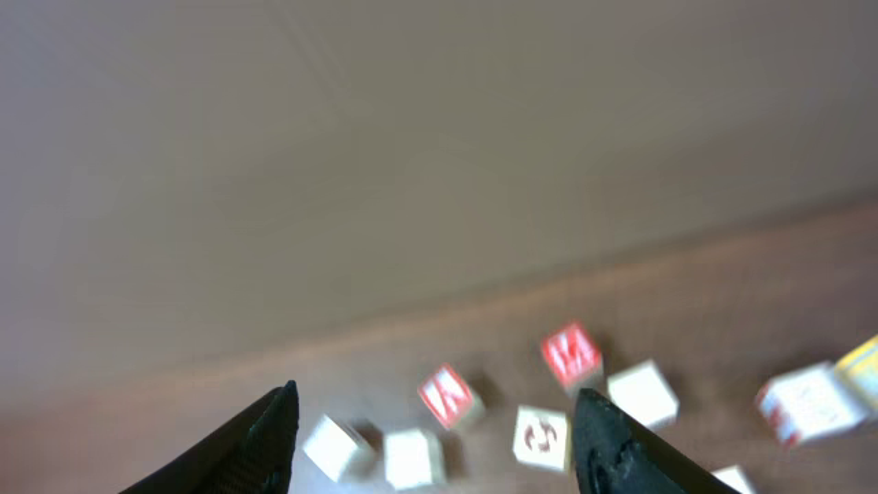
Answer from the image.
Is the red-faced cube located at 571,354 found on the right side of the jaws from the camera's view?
Yes

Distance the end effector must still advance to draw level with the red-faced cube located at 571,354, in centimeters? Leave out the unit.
16.8

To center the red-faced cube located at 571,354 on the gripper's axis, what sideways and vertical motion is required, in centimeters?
9.0 to the right, 11.7 down

